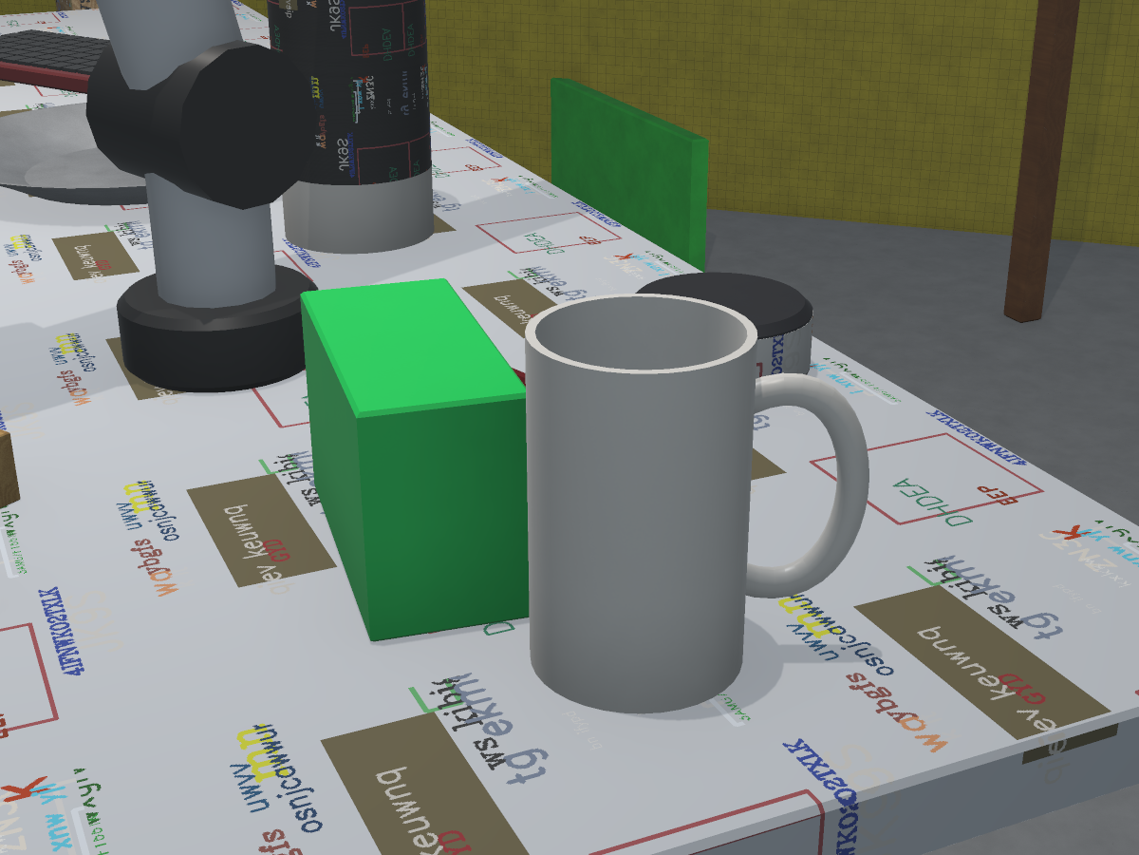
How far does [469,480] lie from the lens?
1.659 ft

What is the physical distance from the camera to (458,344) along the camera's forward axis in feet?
1.774

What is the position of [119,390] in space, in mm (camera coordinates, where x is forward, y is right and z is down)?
(719, -204, -17)

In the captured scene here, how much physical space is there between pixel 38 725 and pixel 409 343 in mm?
170

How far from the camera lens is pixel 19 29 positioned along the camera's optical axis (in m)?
1.596

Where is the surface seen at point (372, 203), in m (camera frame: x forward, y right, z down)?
(0.897, -0.111, -0.126)

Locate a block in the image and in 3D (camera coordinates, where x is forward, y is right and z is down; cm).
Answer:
[418,456], at (49.7, -4.7, 0.9)

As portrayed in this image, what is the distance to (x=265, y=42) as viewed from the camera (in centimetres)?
152.7

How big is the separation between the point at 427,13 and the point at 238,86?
9.751ft

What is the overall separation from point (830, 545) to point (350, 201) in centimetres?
47.9

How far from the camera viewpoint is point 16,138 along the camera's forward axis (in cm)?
110.5

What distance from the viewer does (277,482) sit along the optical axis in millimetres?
631

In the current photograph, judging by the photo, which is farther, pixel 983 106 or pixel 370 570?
pixel 983 106

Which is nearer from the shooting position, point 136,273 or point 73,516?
point 73,516

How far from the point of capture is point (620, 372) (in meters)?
0.438

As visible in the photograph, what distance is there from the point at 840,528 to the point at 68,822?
0.787ft

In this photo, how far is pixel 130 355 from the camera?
0.724 m

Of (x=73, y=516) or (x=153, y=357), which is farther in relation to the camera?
(x=153, y=357)
